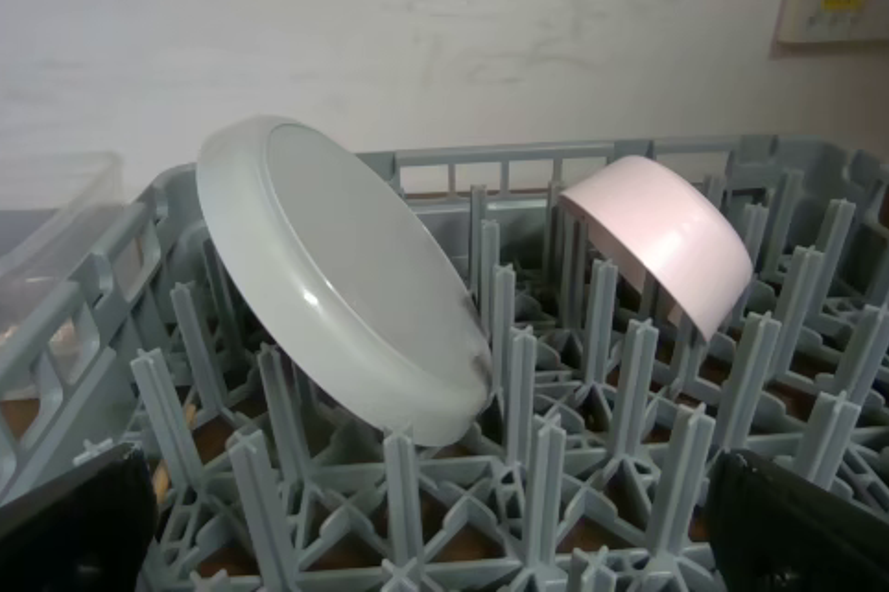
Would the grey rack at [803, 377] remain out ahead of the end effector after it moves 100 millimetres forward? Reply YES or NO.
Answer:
YES.
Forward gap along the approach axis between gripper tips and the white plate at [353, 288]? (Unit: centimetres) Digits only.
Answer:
14
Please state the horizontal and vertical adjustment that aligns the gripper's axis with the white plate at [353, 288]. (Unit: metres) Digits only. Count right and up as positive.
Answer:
[-0.03, -0.04]
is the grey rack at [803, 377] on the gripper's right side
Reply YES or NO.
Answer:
YES.
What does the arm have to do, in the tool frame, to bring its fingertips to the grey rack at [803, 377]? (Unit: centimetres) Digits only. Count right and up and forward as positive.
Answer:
[21, -13, 21]
